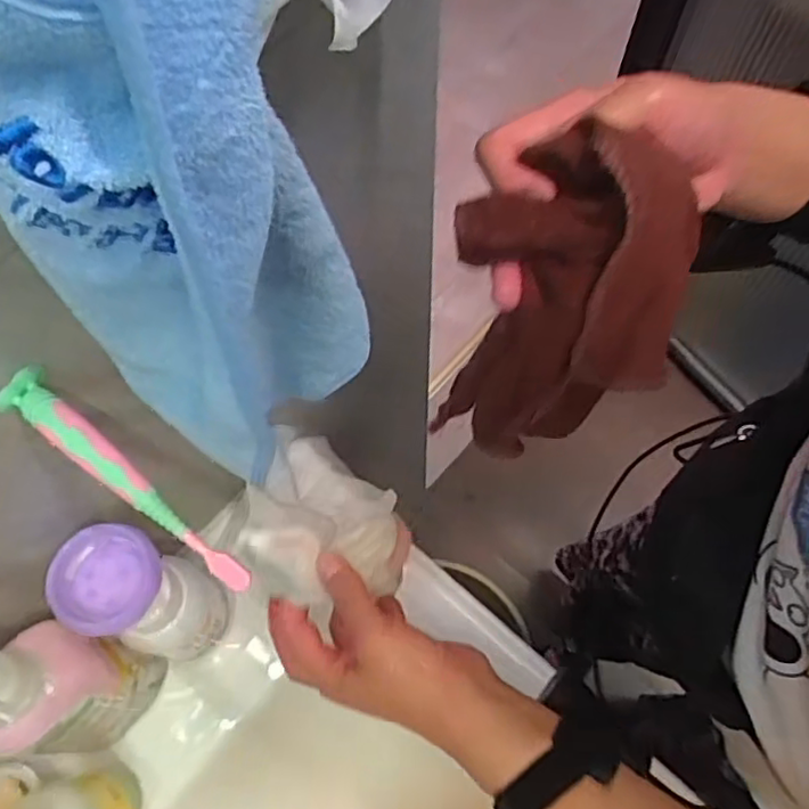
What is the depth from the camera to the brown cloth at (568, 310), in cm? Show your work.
Opposite edges: (570, 128), (568, 434)
Actual span across the line of sight ~ 13.9 cm
Apparent span = sqrt((570 - 568)**2 + (434 - 128)**2) = 306 px
Focal length ~ 730 px
Distance from the camera = focal length * actual span / apparent span = 730 * 13.9 / 306 = 33.2 cm
